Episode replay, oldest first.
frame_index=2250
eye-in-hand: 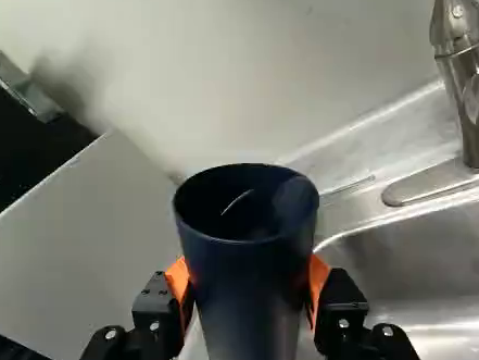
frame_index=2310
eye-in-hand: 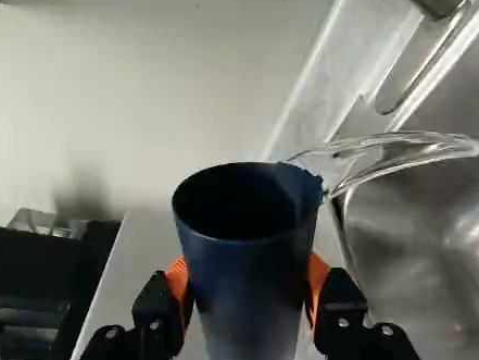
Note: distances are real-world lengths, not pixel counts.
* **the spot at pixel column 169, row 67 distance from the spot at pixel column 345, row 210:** 347 mm
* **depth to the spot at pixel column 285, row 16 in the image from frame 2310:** 388 mm
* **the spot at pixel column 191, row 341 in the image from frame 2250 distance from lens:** 407 mm
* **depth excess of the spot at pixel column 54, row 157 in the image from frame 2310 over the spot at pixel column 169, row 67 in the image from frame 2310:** 113 mm
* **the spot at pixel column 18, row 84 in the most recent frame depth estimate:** 450 mm
